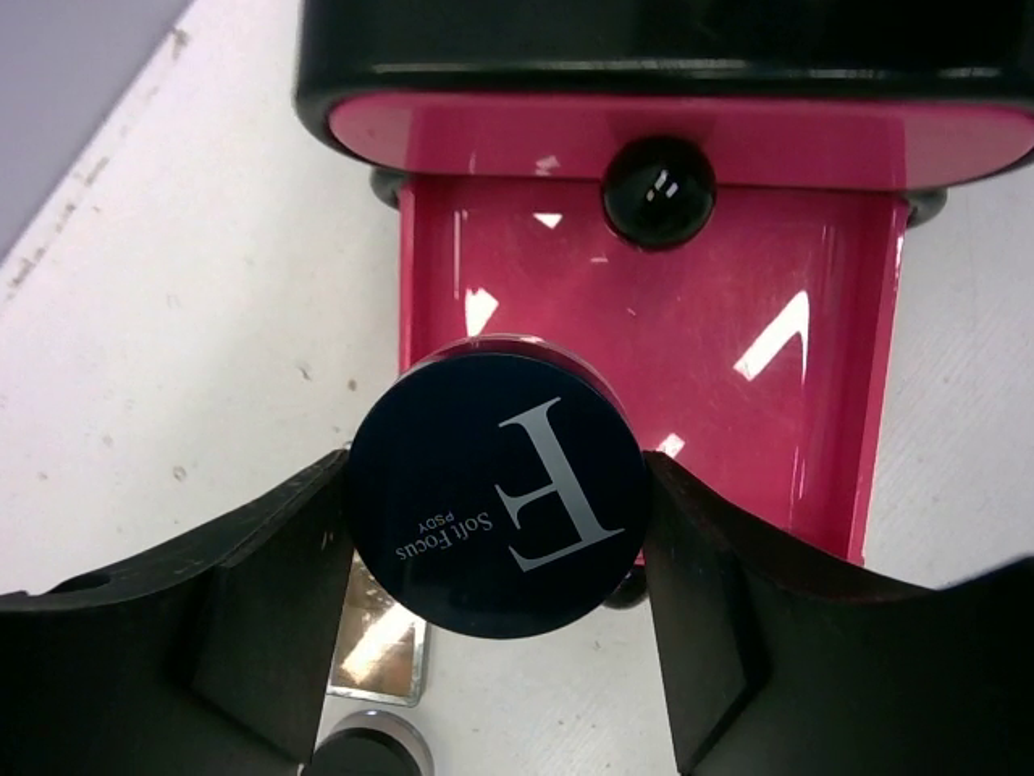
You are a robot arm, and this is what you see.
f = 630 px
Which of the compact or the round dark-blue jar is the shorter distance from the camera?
The round dark-blue jar
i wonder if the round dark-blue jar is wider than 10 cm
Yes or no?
No
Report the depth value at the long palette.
Approximately 31.8 cm
